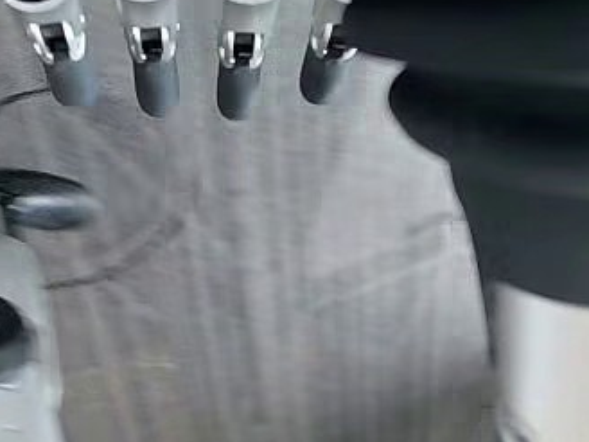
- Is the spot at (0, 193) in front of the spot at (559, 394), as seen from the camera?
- no
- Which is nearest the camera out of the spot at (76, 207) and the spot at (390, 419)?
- That's the spot at (76, 207).
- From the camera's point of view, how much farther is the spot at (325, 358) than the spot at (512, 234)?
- 96.3 cm, approximately.
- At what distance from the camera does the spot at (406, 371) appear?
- 117.2 cm or so.
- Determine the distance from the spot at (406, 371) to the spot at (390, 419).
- Close to 12.6 cm.
